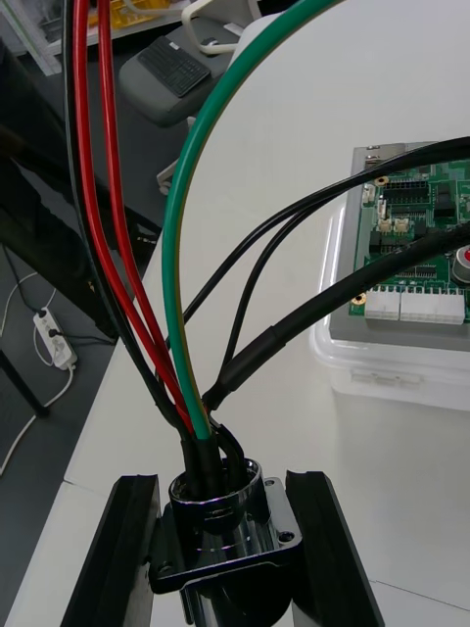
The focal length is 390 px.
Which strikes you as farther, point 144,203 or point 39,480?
point 144,203

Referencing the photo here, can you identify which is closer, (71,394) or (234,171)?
(234,171)

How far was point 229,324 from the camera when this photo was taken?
1.395 ft

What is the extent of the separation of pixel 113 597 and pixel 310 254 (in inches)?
15.93

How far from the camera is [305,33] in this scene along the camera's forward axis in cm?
67.8

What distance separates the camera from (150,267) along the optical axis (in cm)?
51.1

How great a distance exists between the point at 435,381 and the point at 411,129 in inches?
14.92

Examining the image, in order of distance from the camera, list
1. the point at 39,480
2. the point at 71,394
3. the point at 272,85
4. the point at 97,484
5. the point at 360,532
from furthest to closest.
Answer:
1. the point at 71,394
2. the point at 39,480
3. the point at 272,85
4. the point at 97,484
5. the point at 360,532

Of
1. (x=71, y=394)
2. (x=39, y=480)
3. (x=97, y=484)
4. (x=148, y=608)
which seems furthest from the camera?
(x=71, y=394)

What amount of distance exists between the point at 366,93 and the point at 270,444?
50.2cm

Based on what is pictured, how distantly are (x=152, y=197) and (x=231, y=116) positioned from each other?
116.6 centimetres

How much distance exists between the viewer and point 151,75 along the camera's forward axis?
4.378ft

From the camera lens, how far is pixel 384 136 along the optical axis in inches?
19.44

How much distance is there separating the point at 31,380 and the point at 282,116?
129.9cm

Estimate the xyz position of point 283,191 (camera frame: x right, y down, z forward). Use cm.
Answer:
(6.7, -15.7, 50.1)

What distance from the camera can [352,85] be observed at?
56.5cm

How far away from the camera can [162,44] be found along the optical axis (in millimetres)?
1388

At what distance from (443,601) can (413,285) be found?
0.722 ft

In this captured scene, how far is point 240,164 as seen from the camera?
21.87 inches

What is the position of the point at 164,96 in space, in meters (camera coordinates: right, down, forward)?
(-0.215, -0.696, 1.229)

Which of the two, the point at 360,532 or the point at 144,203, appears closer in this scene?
the point at 360,532

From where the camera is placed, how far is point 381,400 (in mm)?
336

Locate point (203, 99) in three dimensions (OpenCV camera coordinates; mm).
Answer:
(-90, -672, 1204)
